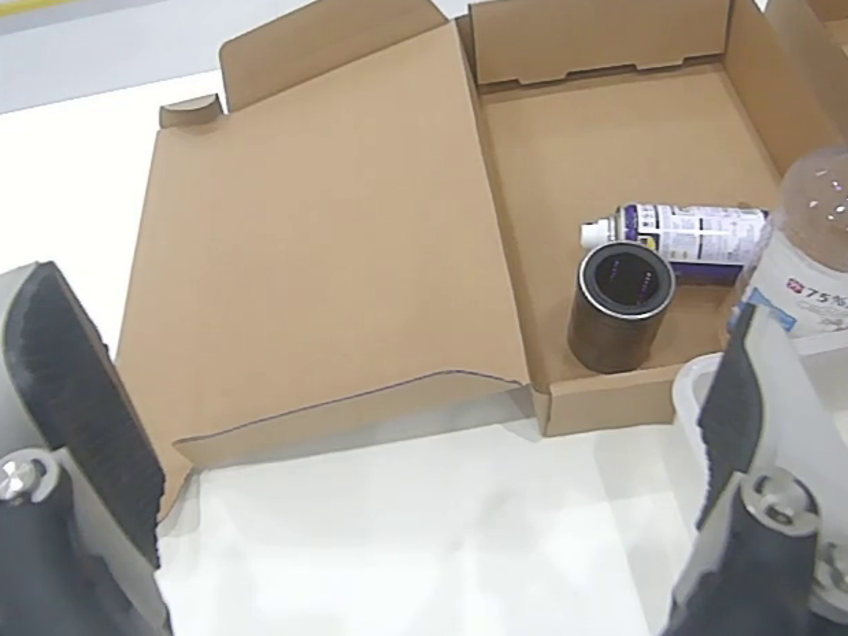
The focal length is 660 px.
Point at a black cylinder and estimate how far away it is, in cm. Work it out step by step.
Position in the image: (618, 304)
Opposite edges: (573, 300), (665, 317)
Size in pixels = √((665 − 573)² + (317 − 300)²) = 94 px
Actual size ≈ 4.8 cm
Depth = focal length × actual size / size in pixels = 660 × 4.8 / 94 = 33.7 cm
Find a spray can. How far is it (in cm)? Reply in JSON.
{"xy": [684, 233], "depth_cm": 39.8}
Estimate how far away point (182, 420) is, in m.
0.404
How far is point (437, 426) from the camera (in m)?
0.398
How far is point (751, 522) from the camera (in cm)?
8.0
